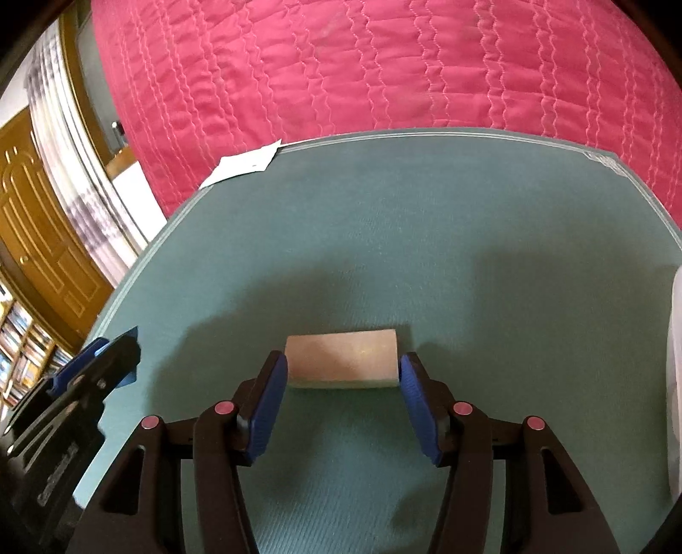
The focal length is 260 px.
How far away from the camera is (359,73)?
318 mm

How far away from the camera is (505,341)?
0.400 feet

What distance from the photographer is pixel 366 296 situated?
0.542 feet

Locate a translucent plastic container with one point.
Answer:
(675, 362)

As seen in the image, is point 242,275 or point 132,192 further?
point 132,192

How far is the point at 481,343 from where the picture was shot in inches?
4.96

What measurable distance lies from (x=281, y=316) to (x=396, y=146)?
27.4cm

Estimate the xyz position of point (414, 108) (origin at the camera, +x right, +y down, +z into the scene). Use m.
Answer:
(0.117, -0.290, 0.340)

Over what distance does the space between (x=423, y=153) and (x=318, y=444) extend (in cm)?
31.7

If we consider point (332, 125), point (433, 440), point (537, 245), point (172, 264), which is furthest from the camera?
point (332, 125)

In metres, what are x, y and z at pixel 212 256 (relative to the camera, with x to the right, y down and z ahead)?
(-0.131, -0.033, 0.243)

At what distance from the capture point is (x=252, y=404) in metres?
0.08

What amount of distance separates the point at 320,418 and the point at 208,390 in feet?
0.26

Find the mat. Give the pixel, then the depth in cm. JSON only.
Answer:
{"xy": [383, 234], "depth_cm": 20.0}

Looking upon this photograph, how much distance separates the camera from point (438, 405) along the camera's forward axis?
0.252ft

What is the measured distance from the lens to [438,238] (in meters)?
0.18

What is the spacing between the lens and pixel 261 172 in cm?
35.9

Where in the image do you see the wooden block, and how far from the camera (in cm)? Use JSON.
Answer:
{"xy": [341, 354], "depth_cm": 12.7}

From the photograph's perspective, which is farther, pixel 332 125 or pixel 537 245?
pixel 332 125

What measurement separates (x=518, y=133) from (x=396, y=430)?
444mm
